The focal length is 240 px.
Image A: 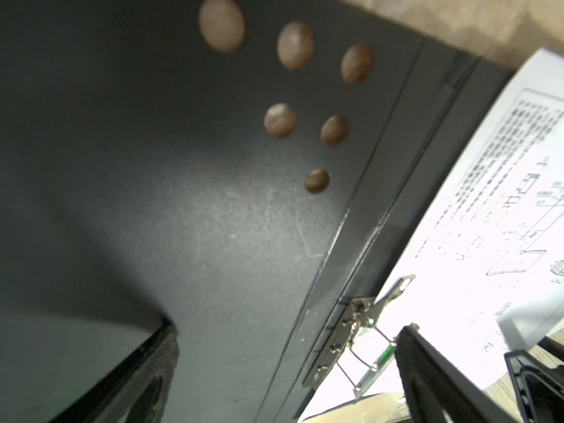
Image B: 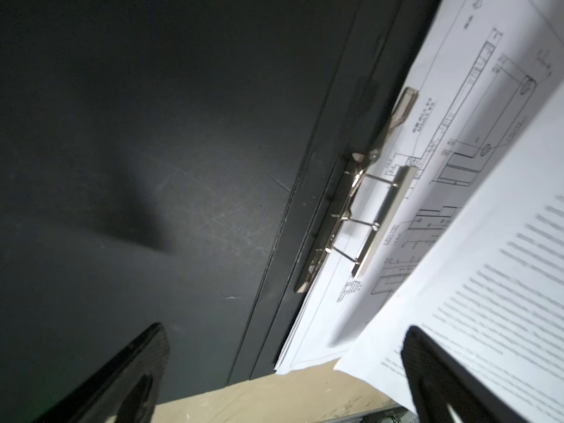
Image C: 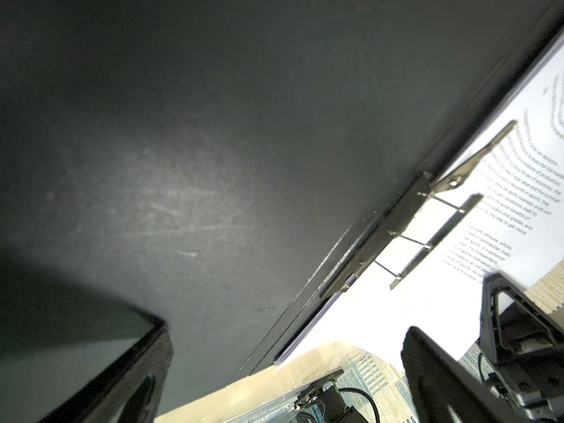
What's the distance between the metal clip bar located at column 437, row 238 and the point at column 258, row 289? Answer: 11.8 cm
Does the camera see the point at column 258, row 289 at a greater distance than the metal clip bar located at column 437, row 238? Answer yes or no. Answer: no
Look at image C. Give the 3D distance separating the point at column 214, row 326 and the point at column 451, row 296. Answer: 23.3 cm
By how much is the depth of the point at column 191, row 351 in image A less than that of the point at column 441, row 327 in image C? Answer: 13.9 cm
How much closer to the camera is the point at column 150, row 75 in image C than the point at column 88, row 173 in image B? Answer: 4.9 cm
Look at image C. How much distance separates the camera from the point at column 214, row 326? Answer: 11.3 cm
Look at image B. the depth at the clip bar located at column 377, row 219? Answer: 13.1 cm
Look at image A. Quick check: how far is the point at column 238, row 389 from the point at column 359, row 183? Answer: 13.6 cm
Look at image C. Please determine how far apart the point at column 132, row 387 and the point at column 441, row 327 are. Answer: 28.1 cm
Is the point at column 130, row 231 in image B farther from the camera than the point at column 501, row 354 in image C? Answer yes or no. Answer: no
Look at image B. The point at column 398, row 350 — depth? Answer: 23.1 cm
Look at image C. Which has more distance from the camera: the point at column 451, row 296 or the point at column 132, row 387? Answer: the point at column 451, row 296
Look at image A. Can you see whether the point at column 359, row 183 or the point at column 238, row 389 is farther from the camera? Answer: the point at column 238, row 389
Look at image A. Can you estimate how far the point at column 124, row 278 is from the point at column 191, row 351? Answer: 5.1 cm
